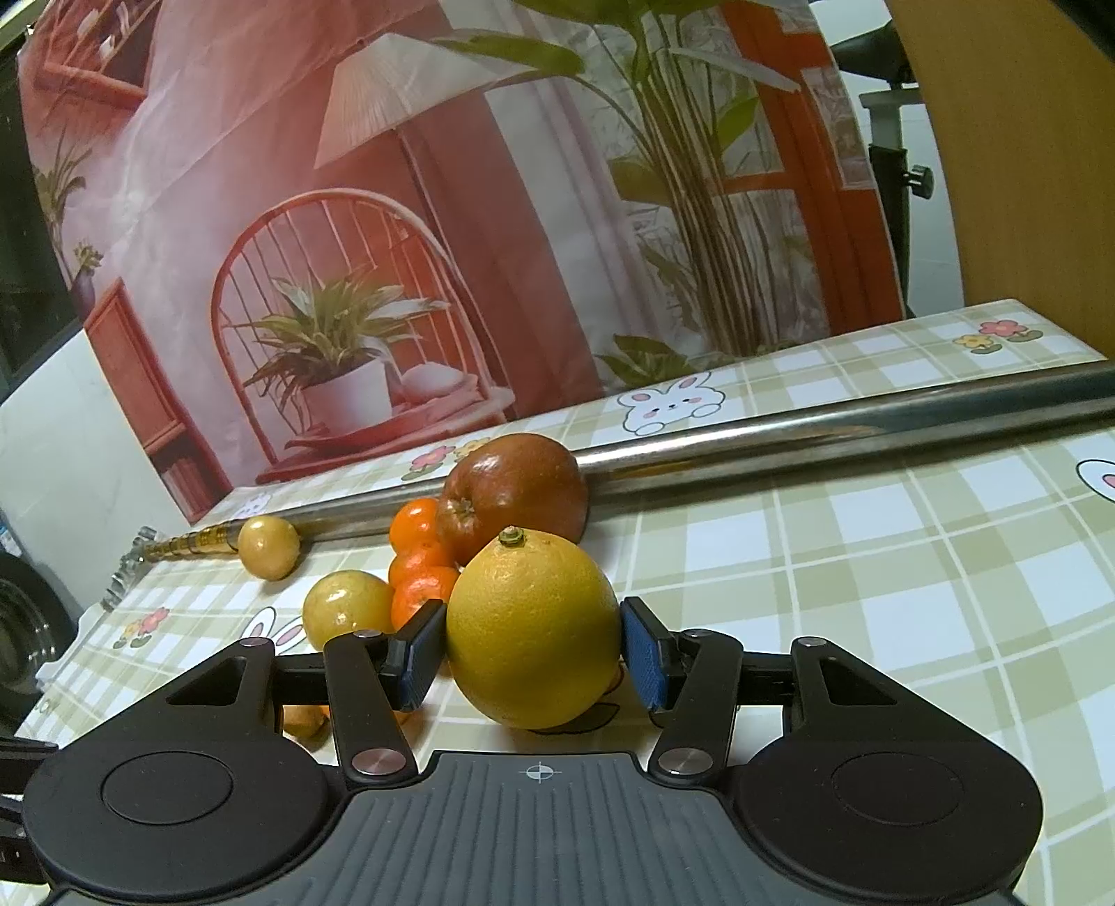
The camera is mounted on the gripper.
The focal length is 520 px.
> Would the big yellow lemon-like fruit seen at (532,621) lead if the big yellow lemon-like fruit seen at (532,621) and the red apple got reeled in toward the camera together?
yes
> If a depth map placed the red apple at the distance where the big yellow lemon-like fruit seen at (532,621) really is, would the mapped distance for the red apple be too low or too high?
too low
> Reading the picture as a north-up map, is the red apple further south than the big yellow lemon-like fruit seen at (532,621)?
no
